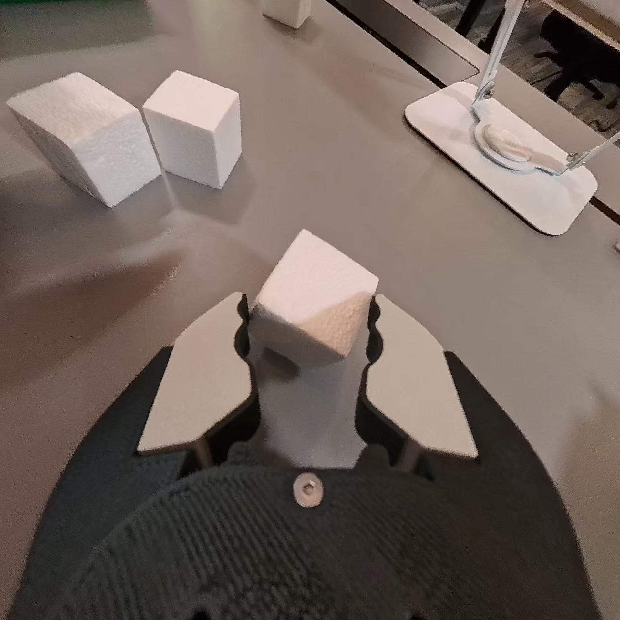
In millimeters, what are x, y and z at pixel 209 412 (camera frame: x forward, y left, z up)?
(69, 27, -27)

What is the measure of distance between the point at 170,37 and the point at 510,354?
0.456m

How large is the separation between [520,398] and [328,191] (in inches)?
8.96

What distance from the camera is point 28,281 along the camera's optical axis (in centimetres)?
16.0

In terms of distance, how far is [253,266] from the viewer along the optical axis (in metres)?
0.193

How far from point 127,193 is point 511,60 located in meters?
3.351

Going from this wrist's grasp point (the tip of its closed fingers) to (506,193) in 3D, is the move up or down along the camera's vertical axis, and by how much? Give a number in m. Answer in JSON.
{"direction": "up", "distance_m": 0.120}

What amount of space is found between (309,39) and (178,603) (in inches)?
19.33

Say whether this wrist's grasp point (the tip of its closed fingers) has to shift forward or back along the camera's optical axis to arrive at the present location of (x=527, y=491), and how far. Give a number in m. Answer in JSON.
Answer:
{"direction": "back", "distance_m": 0.091}

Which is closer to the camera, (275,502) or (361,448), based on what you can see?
(275,502)

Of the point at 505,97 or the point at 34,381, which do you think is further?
the point at 505,97

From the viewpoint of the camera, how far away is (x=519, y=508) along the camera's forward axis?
0.052 meters

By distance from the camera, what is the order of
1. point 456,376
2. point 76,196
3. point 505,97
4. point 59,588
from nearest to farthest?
point 59,588 < point 456,376 < point 76,196 < point 505,97

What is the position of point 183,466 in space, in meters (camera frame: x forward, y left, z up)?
(0.057, 0.028, -0.035)

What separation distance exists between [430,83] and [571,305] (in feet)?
1.083

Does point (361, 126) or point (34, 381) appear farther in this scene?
point (361, 126)

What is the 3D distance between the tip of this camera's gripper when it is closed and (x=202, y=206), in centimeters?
12.8

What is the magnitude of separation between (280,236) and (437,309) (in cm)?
14.0

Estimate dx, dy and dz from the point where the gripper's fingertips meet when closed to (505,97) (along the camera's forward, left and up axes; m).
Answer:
(0.231, -0.284, 0.301)

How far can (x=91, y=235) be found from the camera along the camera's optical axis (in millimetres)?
179

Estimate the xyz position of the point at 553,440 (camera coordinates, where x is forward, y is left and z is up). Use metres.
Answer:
(0.186, -0.174, -0.093)

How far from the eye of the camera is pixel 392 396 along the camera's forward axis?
0.075 m

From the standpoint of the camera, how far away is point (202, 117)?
0.568 feet

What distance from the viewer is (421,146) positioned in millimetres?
292

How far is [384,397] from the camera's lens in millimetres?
74

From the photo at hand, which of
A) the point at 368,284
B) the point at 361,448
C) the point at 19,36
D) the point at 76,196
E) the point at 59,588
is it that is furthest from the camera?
the point at 19,36

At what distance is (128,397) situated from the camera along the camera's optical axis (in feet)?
0.238
